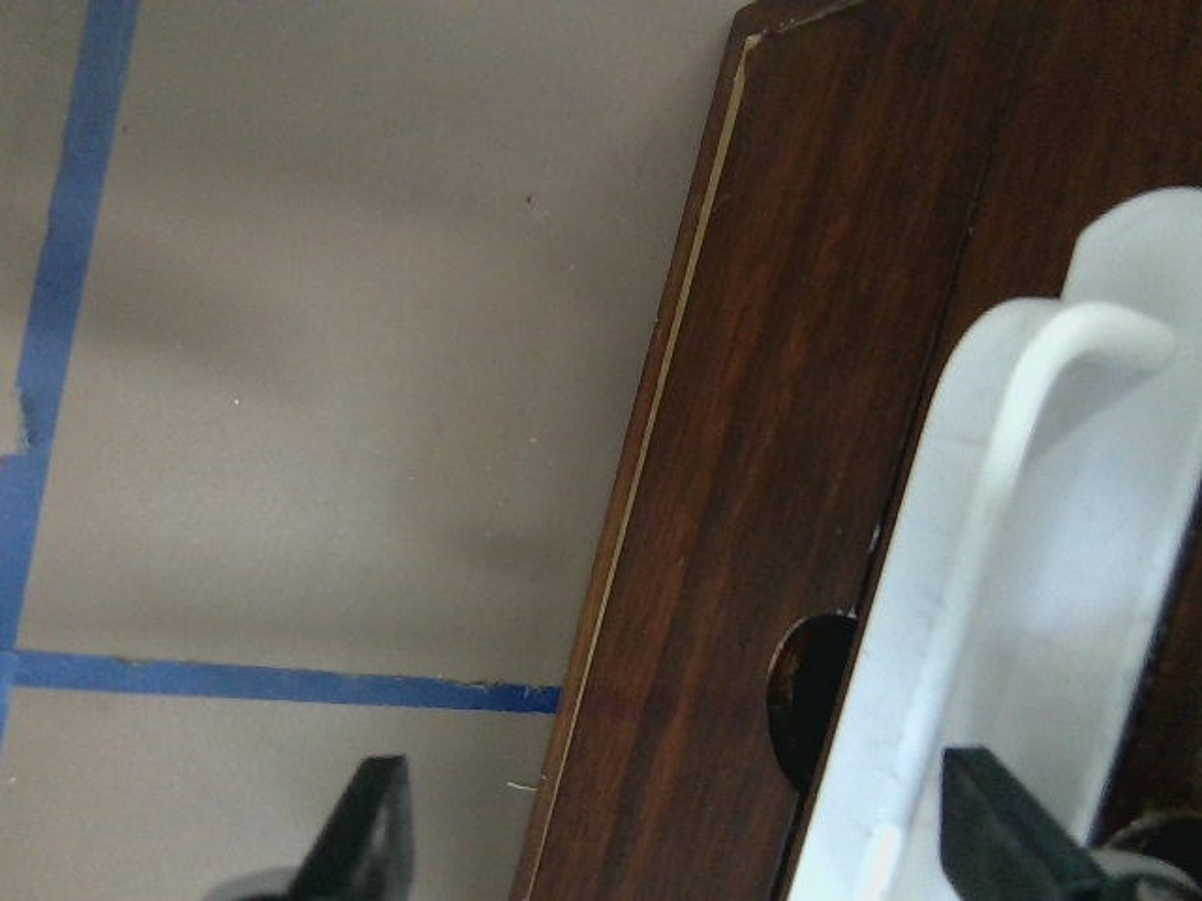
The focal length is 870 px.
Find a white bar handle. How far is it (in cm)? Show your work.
Position in the image: (1033, 562)
Edges: (898, 517), (1165, 595)
Size in pixels = √((1165 - 898)² + (595 - 517)²) = 278 px
Actual size ≈ 3.7 cm
Depth = focal length · actual size / size in pixels = 870 · 3.7 / 278 = 11.6 cm
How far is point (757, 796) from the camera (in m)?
0.197
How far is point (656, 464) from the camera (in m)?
0.261
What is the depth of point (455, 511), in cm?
26.1
